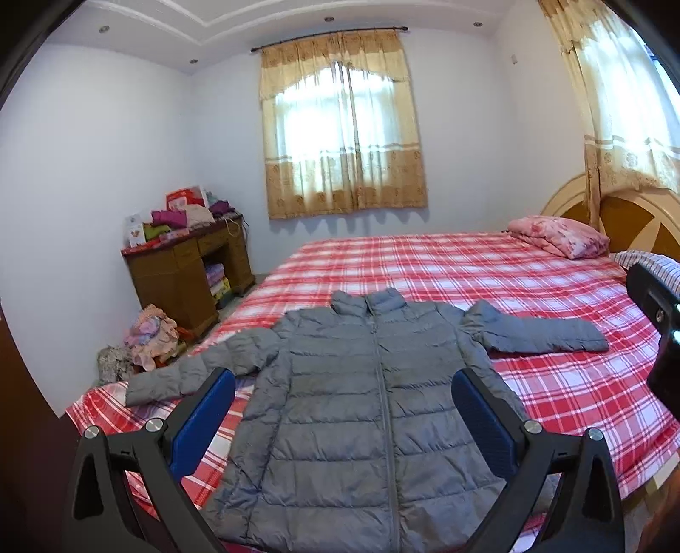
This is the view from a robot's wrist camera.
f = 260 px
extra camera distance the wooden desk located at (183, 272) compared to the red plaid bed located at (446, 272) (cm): 63.5
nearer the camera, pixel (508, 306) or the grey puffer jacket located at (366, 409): grey puffer jacket located at (366, 409)
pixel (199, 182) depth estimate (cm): 226.7
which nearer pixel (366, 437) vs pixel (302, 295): pixel (366, 437)
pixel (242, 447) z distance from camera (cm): 31.1
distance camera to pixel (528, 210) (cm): 178.7
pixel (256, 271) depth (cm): 263.0
